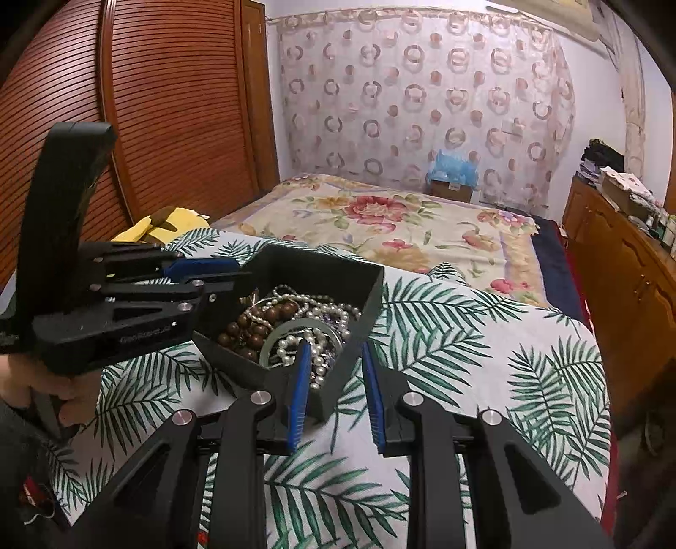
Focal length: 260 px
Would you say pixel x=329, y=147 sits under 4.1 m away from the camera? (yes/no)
yes
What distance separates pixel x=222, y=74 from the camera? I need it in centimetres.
81.0 cm
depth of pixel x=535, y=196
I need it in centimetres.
144.3 cm
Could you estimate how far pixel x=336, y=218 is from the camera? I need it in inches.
41.8 in
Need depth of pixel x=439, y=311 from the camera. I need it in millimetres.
255 mm
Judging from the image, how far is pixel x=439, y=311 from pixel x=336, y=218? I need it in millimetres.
869 mm
